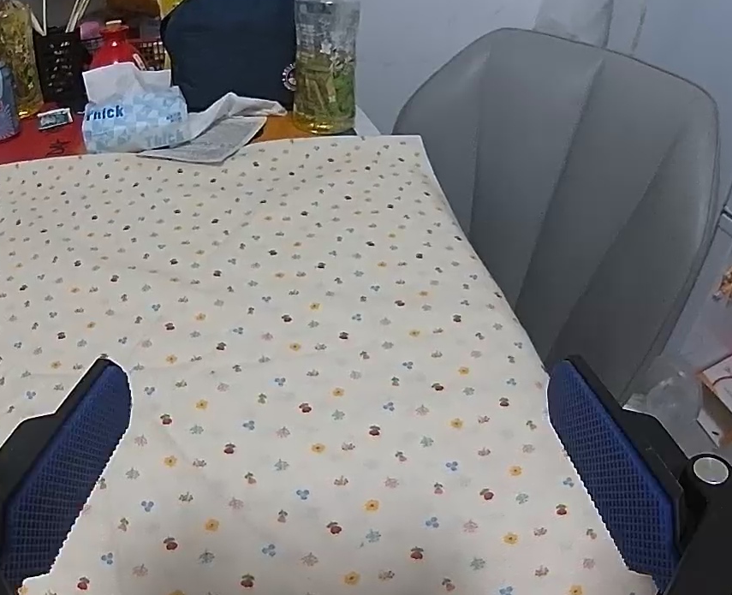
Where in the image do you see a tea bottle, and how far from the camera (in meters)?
[326, 53], 0.623 meters

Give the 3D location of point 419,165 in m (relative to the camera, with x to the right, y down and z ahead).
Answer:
(0.066, -0.161, 0.633)

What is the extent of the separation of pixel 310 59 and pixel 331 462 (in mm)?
525

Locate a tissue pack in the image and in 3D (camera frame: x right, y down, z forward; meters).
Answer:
(132,121), at (-0.290, -0.211, 0.581)

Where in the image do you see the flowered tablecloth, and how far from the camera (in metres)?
(252, 301), 0.414 metres

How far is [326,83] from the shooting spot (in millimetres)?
652

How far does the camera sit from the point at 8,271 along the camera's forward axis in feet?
1.34

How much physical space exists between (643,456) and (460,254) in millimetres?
419

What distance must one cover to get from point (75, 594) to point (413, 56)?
1145 mm

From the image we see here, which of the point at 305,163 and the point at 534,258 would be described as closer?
the point at 305,163

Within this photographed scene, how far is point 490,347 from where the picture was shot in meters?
0.39

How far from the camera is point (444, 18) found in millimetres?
1045

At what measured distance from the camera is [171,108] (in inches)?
23.57

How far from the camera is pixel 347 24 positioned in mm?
611

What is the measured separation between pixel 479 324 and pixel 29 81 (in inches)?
31.35

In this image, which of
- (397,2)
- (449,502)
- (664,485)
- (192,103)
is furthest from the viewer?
(397,2)

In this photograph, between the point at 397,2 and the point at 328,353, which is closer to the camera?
the point at 328,353

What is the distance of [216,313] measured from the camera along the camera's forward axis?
1.308 feet

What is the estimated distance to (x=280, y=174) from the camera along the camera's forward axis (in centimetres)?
58.7

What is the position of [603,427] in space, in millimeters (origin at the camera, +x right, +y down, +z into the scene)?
(43, 25, 88)

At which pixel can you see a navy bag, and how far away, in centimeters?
(235,36), 65.5 centimeters
